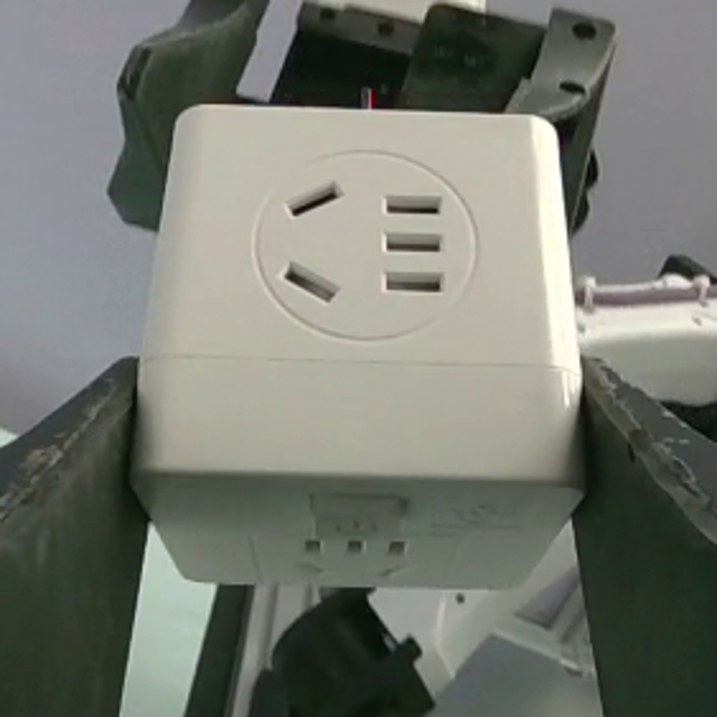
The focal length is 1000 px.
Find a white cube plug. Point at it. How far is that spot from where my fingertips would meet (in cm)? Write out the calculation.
Where the fingertips would meet: pixel (362, 382), depth ≈ 14.9 cm
White cube plug: pixel (362, 357), depth ≈ 13.2 cm
Forward = object depth - fingertip depth = 13.2 - 14.9 = -1.7 cm
Right of the fingertips ≈ 0.0 cm
Down from the fingertips ≈ -0.5 cm
Distance = √(forward² + right² + down²) = √((-1.7)² + 0.0² + (-0.5)²) = 1.8 cm
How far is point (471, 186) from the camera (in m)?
0.15
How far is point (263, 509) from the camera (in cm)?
13.5
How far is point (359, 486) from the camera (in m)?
0.13
